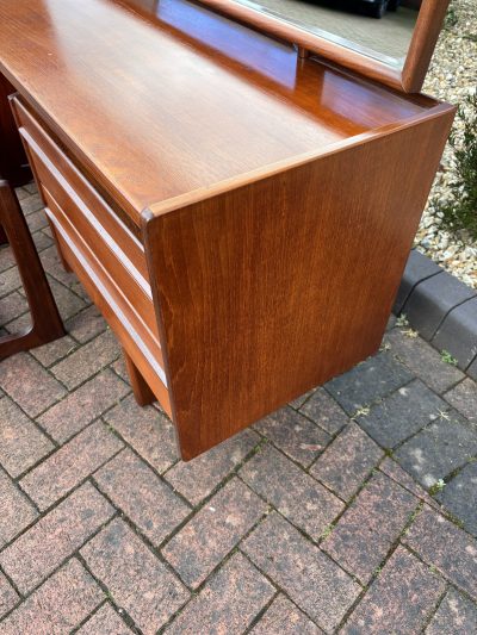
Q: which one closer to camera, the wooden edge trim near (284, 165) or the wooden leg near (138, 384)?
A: The wooden edge trim.
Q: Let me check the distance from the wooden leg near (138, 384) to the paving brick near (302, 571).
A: 39.1 cm.
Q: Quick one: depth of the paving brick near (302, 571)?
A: 108.8 cm.
